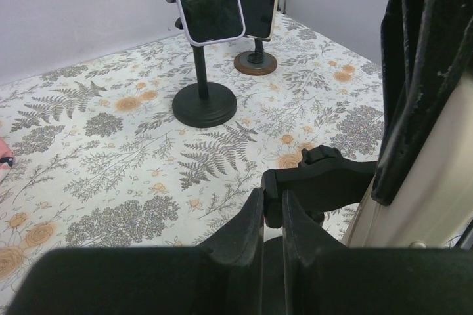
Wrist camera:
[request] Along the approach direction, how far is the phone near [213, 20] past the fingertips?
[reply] 26.9 cm
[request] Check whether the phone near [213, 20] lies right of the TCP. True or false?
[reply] false
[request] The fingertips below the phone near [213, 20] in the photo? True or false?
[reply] true
